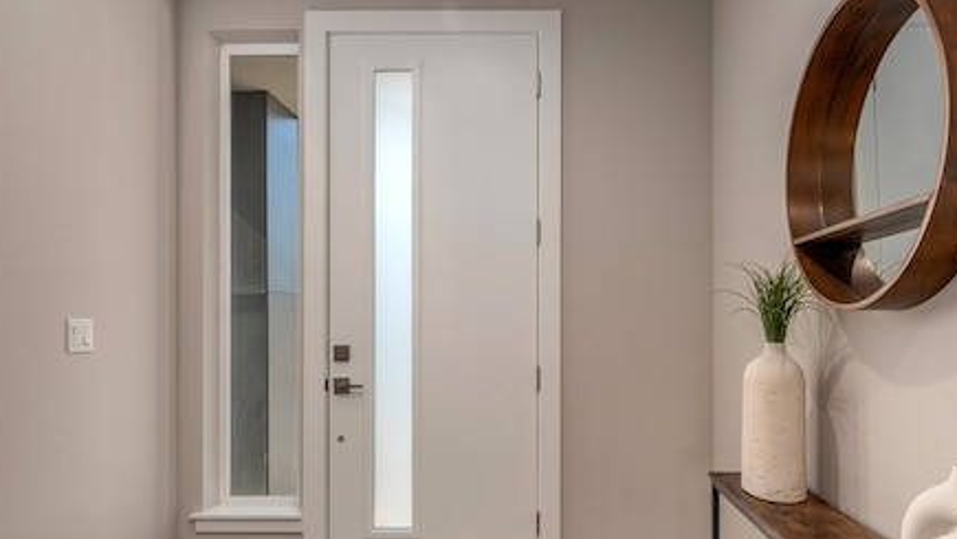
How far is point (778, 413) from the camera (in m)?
1.781
